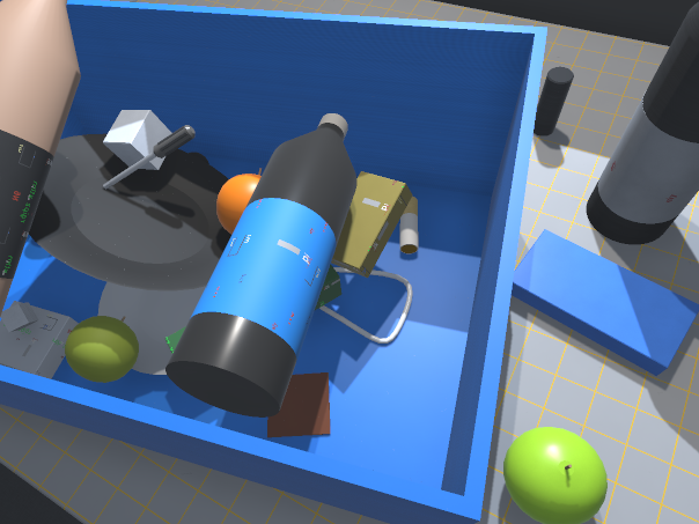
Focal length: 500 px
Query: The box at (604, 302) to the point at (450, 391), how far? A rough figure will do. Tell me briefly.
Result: About 18 centimeters.
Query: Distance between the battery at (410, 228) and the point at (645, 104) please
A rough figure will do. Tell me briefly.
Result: Somewhere around 25 centimeters.
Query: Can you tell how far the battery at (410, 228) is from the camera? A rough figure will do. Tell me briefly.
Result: It's about 59 centimeters away.
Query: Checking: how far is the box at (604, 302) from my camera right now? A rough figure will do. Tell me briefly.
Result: Its depth is about 52 centimeters.
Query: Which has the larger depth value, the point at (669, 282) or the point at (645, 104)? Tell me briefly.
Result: The point at (669, 282) is more distant.
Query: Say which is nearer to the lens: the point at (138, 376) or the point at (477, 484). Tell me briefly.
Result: The point at (477, 484) is the nearer one.
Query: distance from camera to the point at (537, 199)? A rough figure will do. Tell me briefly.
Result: The depth is 63 centimeters.
